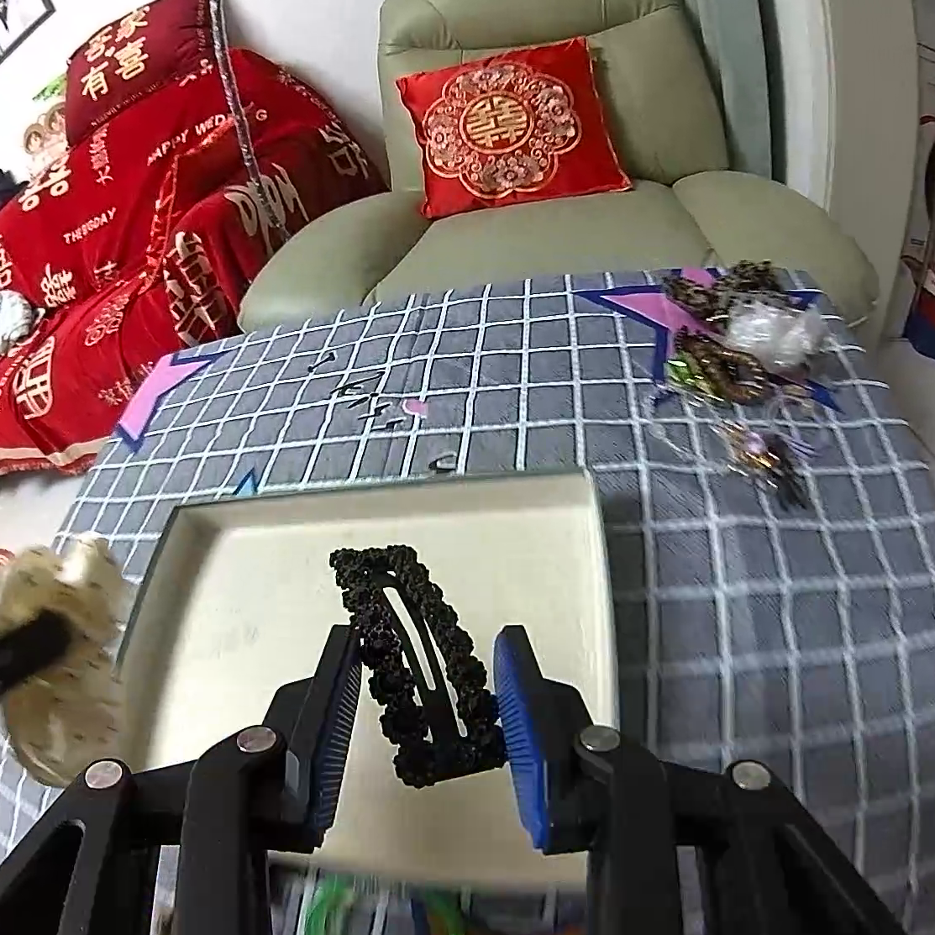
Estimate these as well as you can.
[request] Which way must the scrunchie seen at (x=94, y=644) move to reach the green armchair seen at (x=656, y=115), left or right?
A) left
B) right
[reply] B)
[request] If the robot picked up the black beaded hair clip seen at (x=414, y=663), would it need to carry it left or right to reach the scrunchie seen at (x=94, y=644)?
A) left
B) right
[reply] A)
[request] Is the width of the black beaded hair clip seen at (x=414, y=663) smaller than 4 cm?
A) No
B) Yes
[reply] B)
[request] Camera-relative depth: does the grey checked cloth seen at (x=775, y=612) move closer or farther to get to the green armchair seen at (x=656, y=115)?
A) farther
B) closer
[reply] A)
